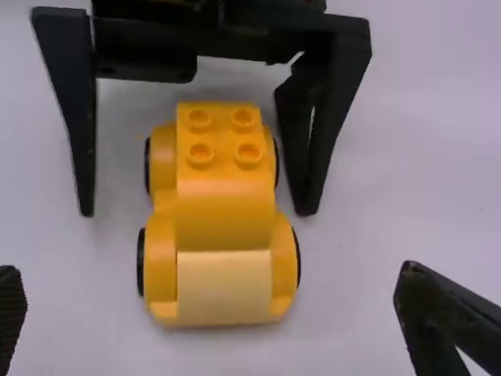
[request] Width of the smooth yellow block near column 222, row 286 please.
1: 1.2 in 2: 2.5 in
[reply] 1
[request] Tell me how far into the scene the smooth yellow block near column 222, row 286 sits, measured from the camera.
1: 2.5 in 2: 1.3 in 3: 5.0 in
[reply] 3
